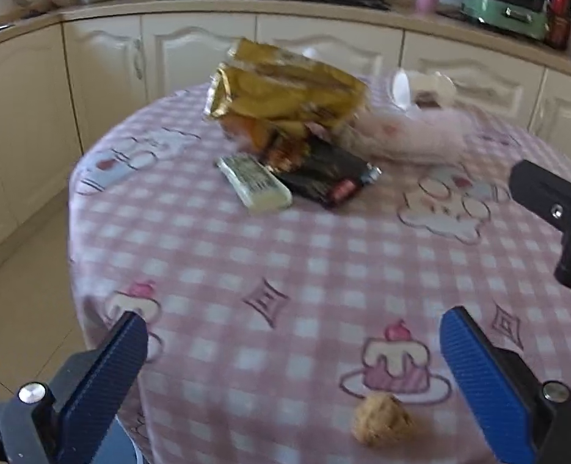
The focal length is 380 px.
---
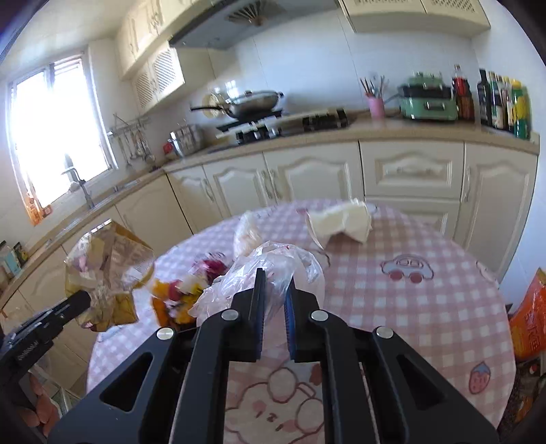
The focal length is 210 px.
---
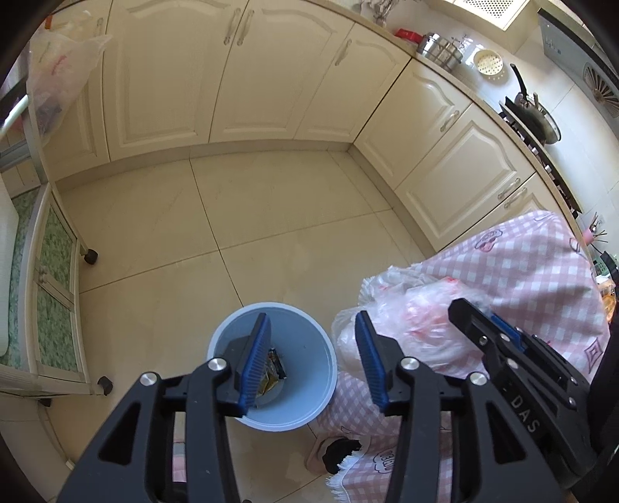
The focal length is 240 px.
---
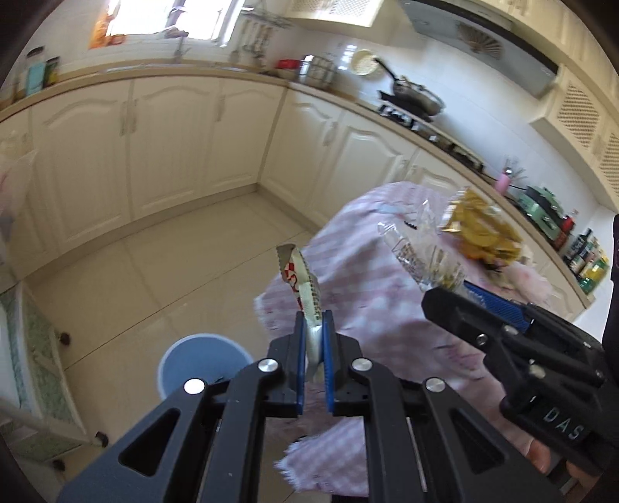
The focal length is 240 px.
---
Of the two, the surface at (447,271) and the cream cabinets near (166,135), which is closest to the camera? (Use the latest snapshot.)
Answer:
the surface at (447,271)
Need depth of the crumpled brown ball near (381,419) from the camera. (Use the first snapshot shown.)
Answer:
14 cm
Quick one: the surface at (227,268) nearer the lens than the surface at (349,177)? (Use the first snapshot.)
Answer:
yep
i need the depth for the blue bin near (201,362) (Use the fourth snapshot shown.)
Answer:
57 cm
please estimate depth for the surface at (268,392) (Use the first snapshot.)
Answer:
16 cm
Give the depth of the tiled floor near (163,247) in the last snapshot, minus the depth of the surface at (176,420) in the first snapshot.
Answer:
79 cm
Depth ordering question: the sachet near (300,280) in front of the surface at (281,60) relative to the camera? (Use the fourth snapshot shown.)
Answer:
yep
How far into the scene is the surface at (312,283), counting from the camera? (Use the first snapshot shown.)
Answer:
22 cm
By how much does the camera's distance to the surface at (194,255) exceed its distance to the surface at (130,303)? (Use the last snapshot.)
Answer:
29 cm
